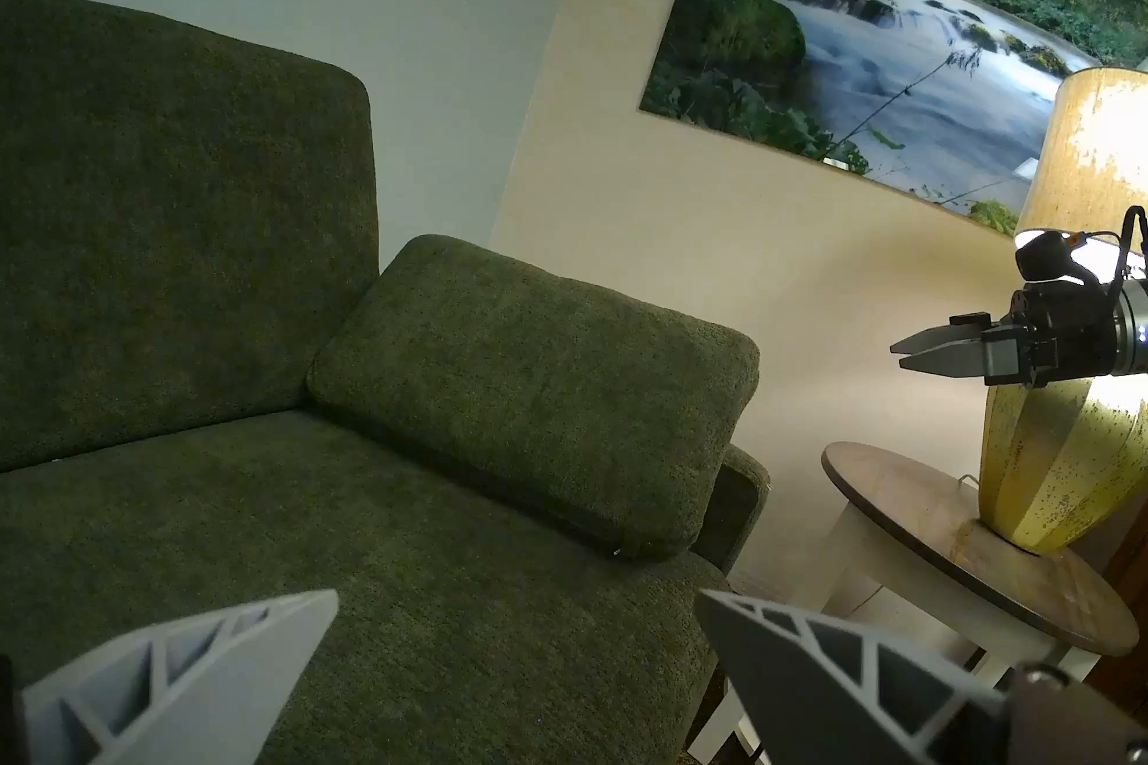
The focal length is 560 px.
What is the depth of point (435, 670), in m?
0.38
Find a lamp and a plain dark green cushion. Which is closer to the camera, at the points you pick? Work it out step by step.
Lamp: at (1066, 446), depth ≈ 68.1 cm
Plain dark green cushion: at (591, 401), depth ≈ 56.0 cm
Comparison: 56.0 < 68.1
Closer: plain dark green cushion
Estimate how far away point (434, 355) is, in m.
0.62
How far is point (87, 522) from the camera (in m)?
0.41
